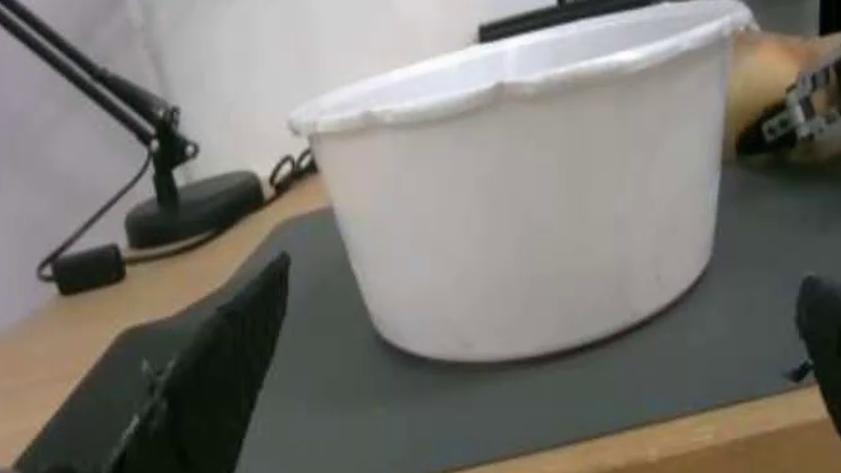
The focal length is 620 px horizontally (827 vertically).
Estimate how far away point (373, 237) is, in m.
0.273
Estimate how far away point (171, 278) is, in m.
0.519
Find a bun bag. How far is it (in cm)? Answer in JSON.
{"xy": [775, 77], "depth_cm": 40.7}
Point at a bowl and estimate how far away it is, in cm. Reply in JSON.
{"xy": [531, 195], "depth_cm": 24.4}
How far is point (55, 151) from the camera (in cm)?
81.6
